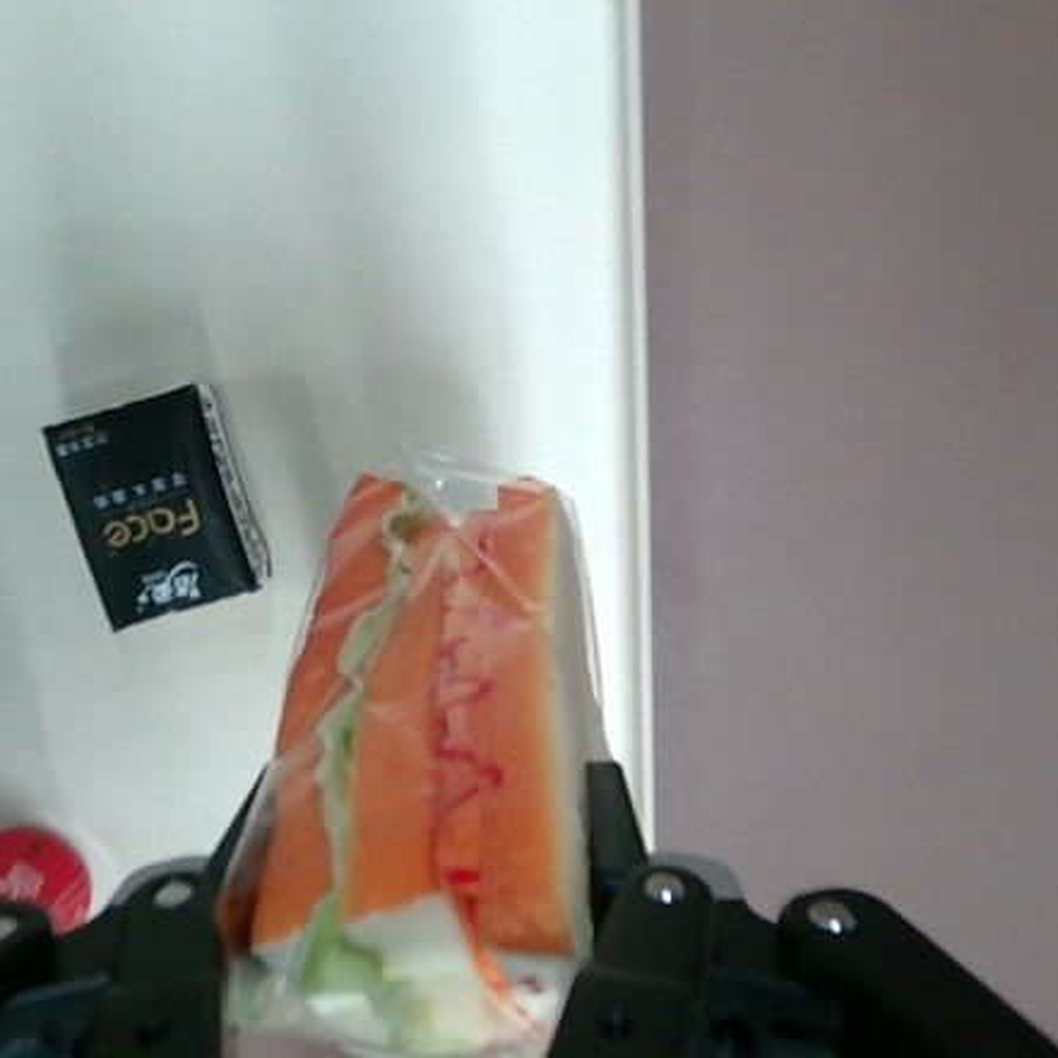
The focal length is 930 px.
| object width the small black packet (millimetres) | 55 |
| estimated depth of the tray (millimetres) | 323 |
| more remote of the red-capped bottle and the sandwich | red-capped bottle |
